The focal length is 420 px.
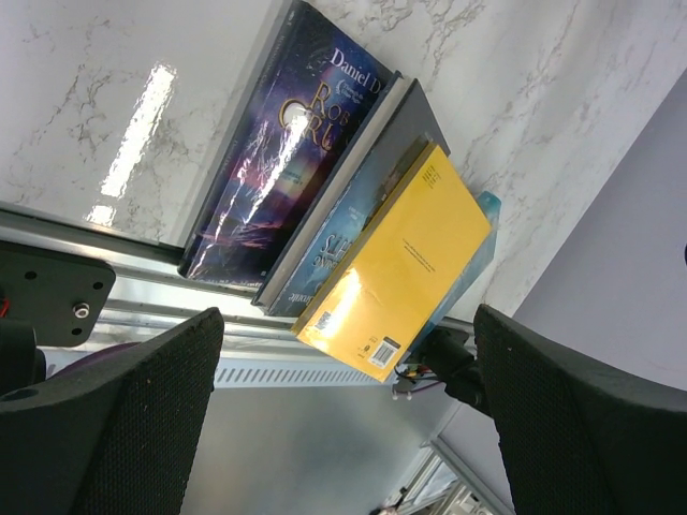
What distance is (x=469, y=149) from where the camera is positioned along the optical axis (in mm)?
496

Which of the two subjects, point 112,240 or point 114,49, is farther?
point 112,240

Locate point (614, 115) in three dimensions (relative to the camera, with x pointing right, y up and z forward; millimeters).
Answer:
(439, 239, 689)

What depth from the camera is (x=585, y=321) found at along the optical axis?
81.8 centimetres

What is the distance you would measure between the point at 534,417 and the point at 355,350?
1.081 ft

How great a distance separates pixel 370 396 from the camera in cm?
65.8

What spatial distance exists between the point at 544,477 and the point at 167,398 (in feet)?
0.299

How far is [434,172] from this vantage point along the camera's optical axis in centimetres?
39.1

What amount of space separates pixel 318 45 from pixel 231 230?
15.0cm

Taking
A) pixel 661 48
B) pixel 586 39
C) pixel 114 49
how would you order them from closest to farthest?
pixel 114 49 < pixel 586 39 < pixel 661 48

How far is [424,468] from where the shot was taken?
102.7 cm

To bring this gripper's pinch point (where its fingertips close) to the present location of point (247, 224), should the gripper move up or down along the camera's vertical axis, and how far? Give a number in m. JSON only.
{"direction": "up", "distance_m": 0.046}

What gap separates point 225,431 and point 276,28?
417 mm

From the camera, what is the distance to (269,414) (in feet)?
1.695

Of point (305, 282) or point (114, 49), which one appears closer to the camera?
point (114, 49)

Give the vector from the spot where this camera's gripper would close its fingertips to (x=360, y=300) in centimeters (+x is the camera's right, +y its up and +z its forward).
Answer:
(1.1, -2.1, 24.9)

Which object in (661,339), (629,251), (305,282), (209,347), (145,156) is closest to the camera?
(209,347)

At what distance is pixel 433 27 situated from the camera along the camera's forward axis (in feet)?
1.225

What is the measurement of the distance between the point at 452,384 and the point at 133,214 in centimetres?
49.0

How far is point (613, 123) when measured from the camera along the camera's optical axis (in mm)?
703

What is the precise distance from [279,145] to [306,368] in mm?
294

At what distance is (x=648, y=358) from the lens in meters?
0.741

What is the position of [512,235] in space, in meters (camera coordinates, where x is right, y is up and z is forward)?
(0.265, 0.039, 0.682)

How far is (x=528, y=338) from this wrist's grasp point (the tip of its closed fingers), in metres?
0.064

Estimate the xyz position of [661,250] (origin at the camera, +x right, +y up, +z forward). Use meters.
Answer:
(0.569, 0.016, 0.758)

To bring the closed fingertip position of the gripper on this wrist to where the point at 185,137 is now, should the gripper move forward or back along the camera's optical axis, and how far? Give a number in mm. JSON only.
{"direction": "forward", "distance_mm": 143}

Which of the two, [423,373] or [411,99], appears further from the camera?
[423,373]
